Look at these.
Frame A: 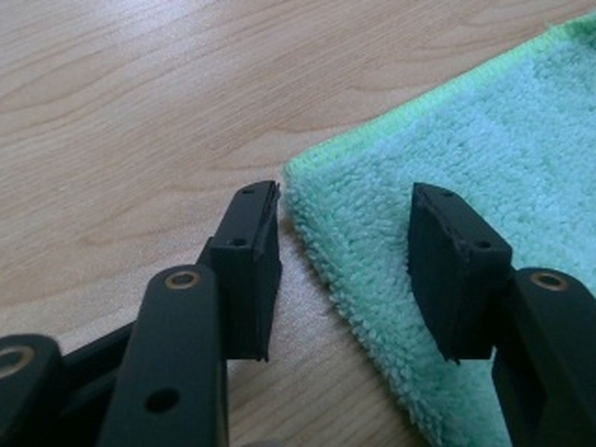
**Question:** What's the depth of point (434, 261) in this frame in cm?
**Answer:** Close to 8.1 cm.

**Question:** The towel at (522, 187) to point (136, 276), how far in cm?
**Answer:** Approximately 10.4 cm.

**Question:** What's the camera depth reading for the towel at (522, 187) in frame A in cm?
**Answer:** Estimated at 10.4 cm.

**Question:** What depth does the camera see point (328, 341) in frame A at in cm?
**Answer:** That's 10.2 cm.

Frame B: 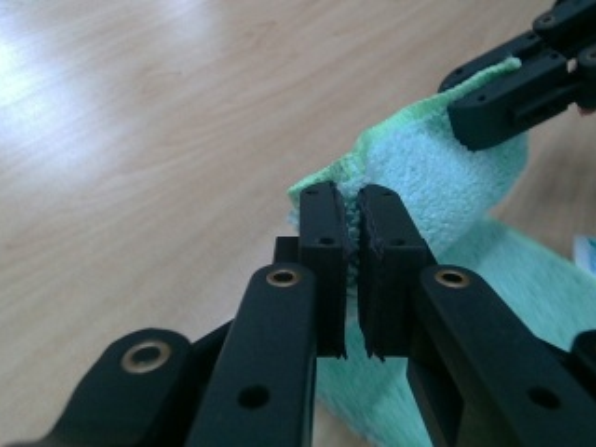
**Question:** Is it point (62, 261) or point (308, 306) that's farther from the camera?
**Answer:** Point (62, 261), it's more distant.

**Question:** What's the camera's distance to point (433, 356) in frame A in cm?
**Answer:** That's 8.8 cm.

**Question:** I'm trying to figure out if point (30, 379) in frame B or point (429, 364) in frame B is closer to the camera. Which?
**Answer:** I'd say point (429, 364) in frame B.

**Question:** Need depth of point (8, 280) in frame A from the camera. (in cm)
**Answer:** It's 10.7 cm away.

